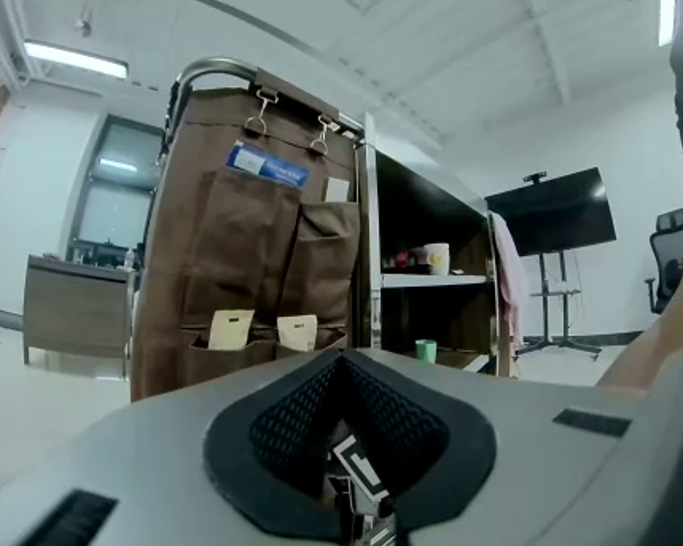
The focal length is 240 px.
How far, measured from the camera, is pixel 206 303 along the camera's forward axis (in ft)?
0.827

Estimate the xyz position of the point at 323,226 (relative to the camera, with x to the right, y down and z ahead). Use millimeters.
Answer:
(-22, -57, 294)

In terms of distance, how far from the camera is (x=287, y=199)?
26.3cm

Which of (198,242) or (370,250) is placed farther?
(370,250)

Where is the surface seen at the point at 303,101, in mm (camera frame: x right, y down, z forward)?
(-61, -262, 307)

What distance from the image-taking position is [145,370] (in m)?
0.233

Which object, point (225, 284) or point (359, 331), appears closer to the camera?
point (225, 284)

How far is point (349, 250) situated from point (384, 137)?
0.279 metres

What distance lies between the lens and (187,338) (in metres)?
0.246

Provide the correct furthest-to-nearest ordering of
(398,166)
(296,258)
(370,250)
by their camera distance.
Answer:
1. (398,166)
2. (370,250)
3. (296,258)

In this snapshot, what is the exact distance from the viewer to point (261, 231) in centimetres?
26.4

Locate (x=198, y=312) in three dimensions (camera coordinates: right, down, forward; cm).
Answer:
(-15.9, 4.9, 24.9)

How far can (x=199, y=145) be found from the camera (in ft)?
0.844

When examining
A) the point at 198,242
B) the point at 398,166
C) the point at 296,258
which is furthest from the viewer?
the point at 398,166

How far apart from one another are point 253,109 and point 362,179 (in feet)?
0.701

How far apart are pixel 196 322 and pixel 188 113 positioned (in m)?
0.281

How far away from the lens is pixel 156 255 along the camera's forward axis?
23.7 centimetres

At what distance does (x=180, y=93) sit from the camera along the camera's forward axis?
26.0cm

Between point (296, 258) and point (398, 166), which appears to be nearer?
point (296, 258)

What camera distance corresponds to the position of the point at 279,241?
0.913 ft

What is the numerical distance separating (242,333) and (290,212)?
0.150m

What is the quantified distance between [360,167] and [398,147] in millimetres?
143

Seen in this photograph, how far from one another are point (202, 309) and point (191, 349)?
4.5 centimetres
